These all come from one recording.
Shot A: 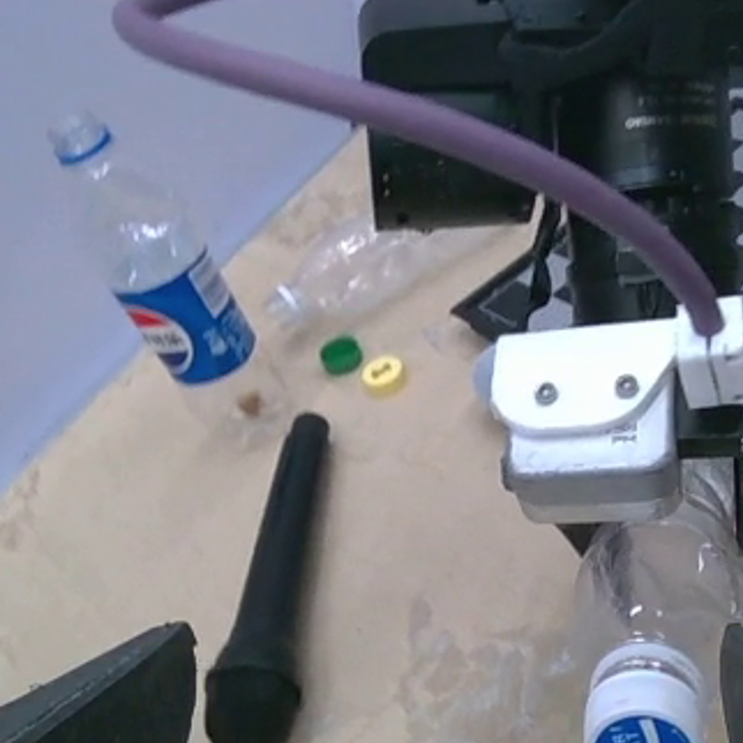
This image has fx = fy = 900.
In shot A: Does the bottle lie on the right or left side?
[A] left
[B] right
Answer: A
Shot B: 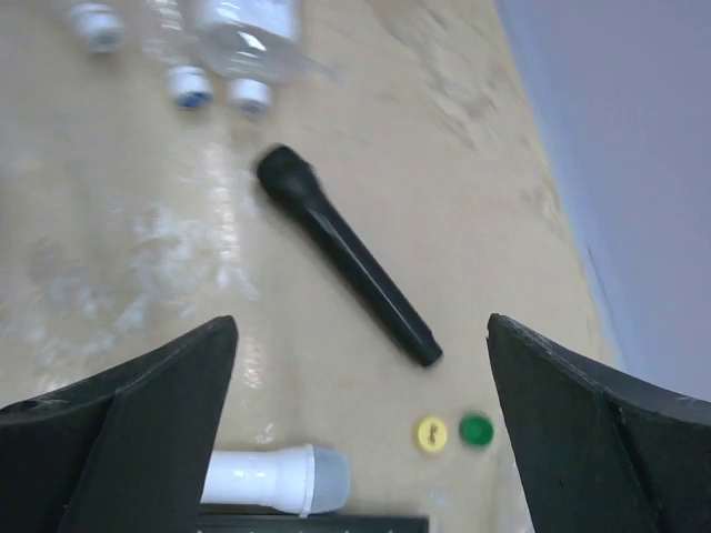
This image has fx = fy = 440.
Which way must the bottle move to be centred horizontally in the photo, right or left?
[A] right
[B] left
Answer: A
